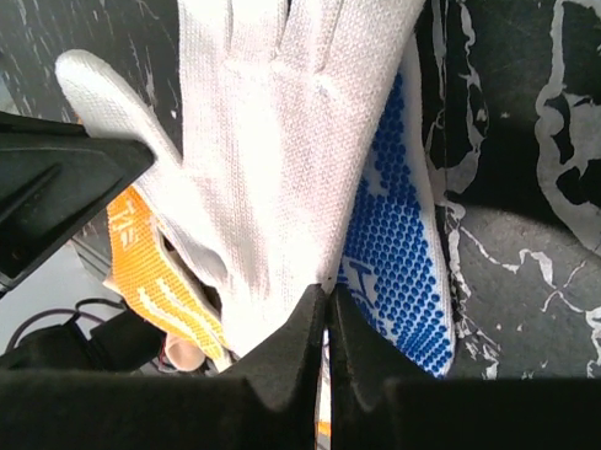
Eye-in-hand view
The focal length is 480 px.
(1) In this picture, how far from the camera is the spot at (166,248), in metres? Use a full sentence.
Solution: The spot at (166,248) sits 0.361 metres from the camera.
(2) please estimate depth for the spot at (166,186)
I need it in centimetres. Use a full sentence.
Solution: The camera sees the spot at (166,186) at a depth of 21.9 centimetres.
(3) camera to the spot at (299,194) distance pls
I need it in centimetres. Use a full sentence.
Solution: From where the picture was taken, the spot at (299,194) is about 16.5 centimetres away.
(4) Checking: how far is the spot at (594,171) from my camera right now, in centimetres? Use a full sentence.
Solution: Measured from the camera, the spot at (594,171) is 11.4 centimetres away.
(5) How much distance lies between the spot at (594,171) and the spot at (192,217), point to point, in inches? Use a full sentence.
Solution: The Euclidean distance from the spot at (594,171) to the spot at (192,217) measures 6.3 inches.
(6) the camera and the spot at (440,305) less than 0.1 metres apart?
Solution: No
